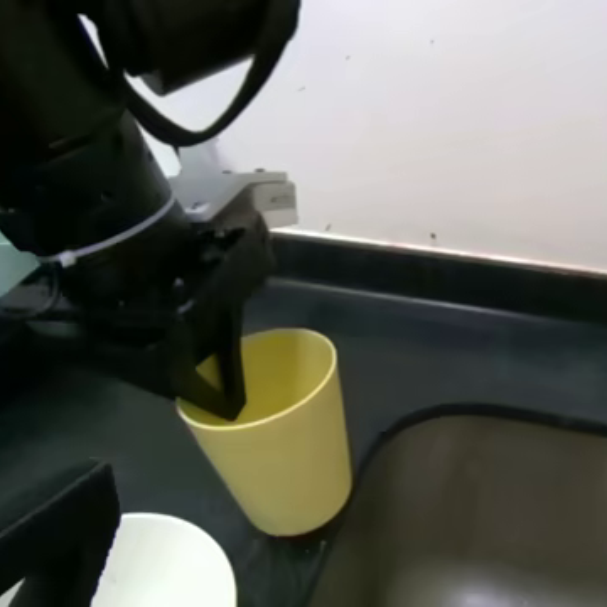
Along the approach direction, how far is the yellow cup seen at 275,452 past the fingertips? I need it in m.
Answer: 0.11 metres
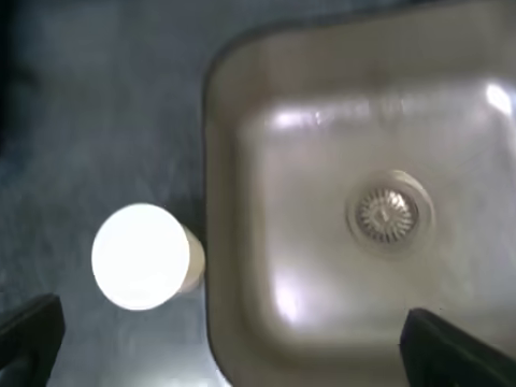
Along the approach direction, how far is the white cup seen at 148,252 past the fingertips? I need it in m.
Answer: 0.13 metres
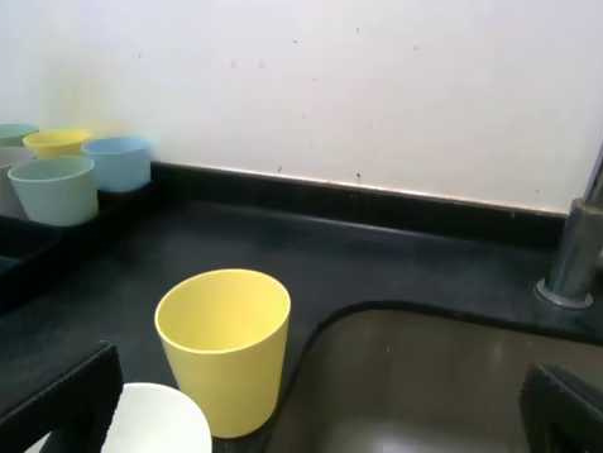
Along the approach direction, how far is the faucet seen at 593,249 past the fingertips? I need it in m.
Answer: 0.23 metres
